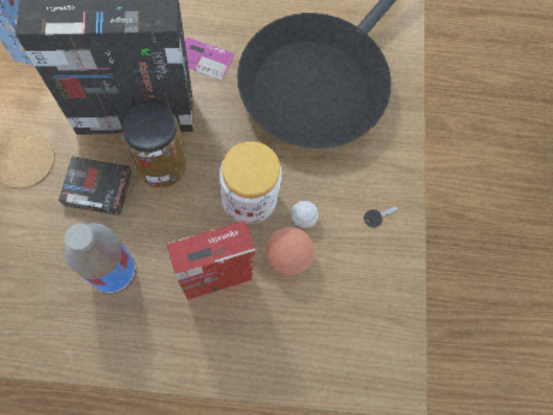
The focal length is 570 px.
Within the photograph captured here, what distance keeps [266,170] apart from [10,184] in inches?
15.54

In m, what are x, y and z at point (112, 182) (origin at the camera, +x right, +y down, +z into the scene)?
(-0.240, -0.037, 0.829)

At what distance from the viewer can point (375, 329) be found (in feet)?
2.68

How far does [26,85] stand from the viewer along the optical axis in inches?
35.31

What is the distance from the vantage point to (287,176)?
87.9cm

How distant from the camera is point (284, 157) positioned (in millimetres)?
888

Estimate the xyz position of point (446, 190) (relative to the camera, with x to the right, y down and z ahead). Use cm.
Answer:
(52.7, -5.4, 180.5)

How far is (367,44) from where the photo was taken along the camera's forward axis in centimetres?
91.9

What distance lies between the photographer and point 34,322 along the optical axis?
78.8cm

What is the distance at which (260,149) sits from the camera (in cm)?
75.5

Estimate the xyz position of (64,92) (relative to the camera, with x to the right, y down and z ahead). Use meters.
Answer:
(-0.284, -0.153, 0.753)

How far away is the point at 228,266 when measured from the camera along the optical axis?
2.268 feet

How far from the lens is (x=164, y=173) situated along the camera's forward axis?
0.80 metres
